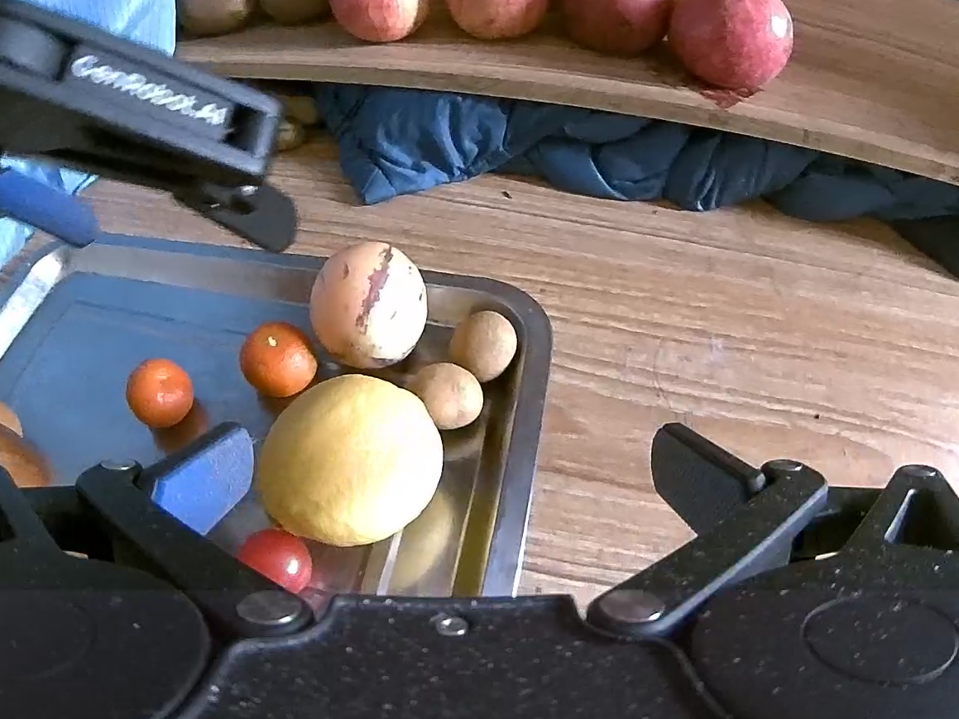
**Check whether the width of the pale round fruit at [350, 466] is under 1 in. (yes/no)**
no

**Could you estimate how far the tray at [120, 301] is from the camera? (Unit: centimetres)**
about 30.7 cm

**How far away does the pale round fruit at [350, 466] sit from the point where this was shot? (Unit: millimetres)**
about 188 mm

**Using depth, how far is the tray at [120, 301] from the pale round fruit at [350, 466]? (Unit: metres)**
about 0.198 m

